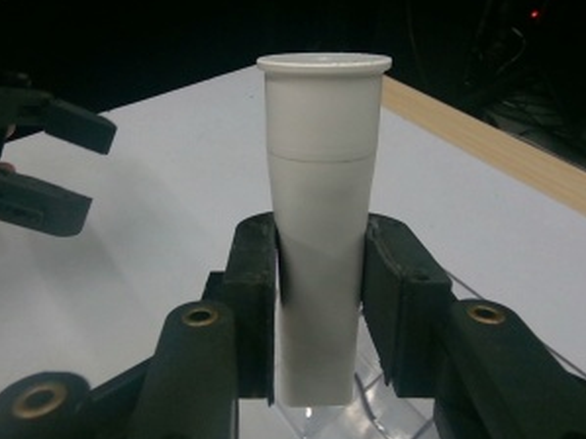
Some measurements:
depth of the white plastic tube at (318,216)
Give it in m. Leave out the unit.
0.089
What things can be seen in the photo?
White tube, dark gripper jaws, second gripper, clear plastic object, white tabletop
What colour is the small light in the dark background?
The small light is red.
Looking at this photo, is the spot at pixel (336,306) farther from the camera than the spot at pixel (522,279)? (Y/N)
N
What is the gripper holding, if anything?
A white tapered tube
